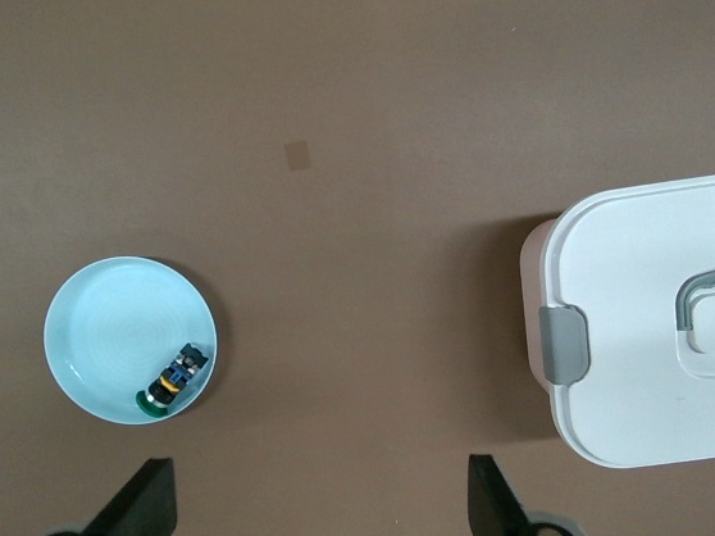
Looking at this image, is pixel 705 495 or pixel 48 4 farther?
pixel 705 495

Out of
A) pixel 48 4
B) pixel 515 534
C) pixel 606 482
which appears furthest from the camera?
pixel 606 482

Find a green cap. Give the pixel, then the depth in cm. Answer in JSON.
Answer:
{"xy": [171, 381], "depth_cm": 51.4}

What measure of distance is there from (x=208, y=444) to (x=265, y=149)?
1.107 feet

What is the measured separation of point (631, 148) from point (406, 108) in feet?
0.82

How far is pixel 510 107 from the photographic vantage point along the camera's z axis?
536mm

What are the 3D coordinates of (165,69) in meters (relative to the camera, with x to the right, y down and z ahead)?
(-0.203, -0.210, 0.526)

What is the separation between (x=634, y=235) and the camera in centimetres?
39.3

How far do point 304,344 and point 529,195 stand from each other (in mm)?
297

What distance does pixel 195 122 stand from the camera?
53.1 cm

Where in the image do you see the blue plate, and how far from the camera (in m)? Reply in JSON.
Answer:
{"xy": [109, 349], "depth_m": 0.549}

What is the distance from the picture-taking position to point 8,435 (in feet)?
1.82

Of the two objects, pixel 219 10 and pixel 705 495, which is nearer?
pixel 219 10

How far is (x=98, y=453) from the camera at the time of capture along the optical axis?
1.836 ft

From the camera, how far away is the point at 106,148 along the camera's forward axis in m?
0.53

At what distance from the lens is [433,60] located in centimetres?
53.1

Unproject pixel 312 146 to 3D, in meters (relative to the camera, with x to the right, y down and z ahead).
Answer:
(-0.049, -0.130, 0.536)

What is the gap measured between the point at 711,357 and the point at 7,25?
74.5 centimetres

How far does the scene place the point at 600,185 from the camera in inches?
21.44
